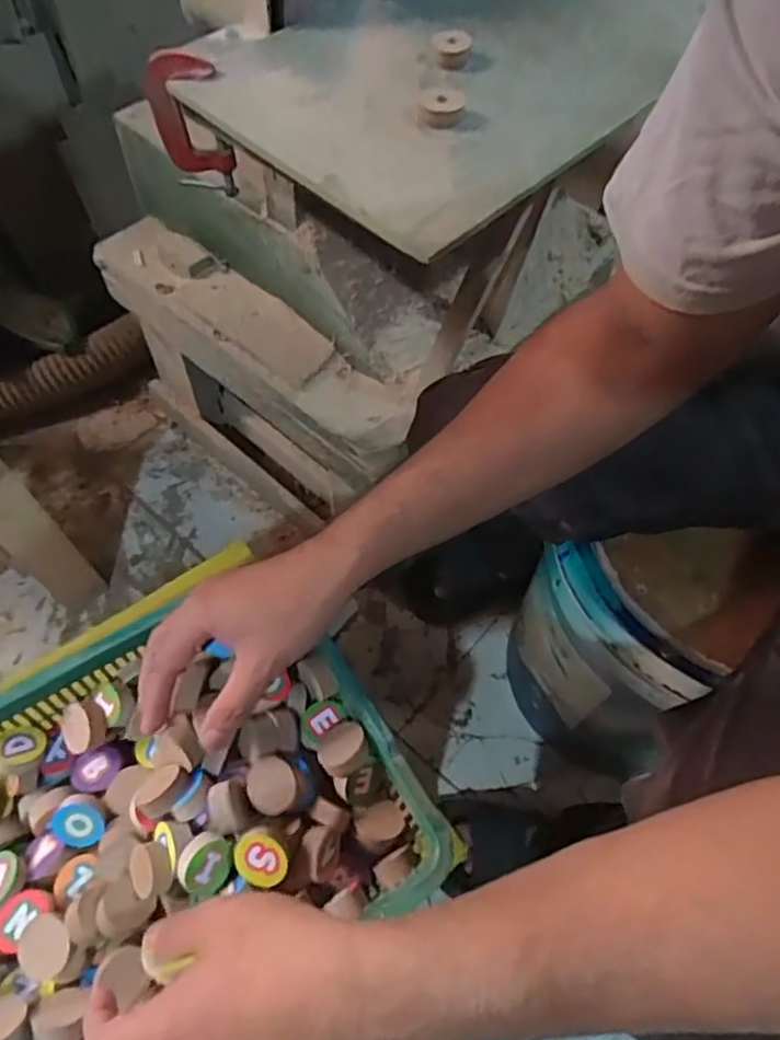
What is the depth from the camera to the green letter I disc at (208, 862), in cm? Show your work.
Edge pixels: (202, 832), (202, 900)
True size across the view ≈ 3.8 cm
Size in pixels = 900 - 832 = 68 px
Focal length ≈ 670 px
Depth = focal length × true size / size in pixels = 670 × 3.8 / 68 = 37.4 cm
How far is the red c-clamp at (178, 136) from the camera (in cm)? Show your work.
Edge pixels: (173, 49), (203, 185)
True size across the view ≈ 10.0 cm
Size in pixels = √((203 - 173)² + (185 - 49)²) = 139 px
Depth = focal length × true size / size in pixels = 670 × 10.0 / 139 = 48.2 cm
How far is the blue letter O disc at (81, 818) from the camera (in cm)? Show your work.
Edge pixels: (48, 822), (106, 822)
True size across the view ≈ 3.5 cm
Size in pixels = 106 - 48 = 58 px
Depth = focal length × true size / size in pixels = 670 × 3.5 / 58 = 40.4 cm
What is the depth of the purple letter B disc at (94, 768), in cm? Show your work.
Edge pixels: (71, 768), (121, 768)
True size across the view ≈ 3.2 cm
Size in pixels = 121 - 71 = 50 px
Depth = focal length × true size / size in pixels = 670 × 3.2 / 50 = 42.9 cm
